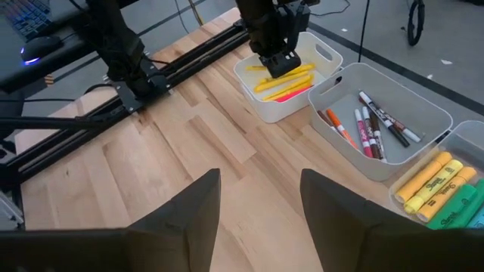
[request] If I pad the canvas so the yellow marker @ 412,186 ends up centred, which side needs no padding, left or right?
[reply] Left
[request] Hit the yellow marker @ 412,186 from its right side, as seen in the image: would it move toward the picture's middle?
[reply] Yes
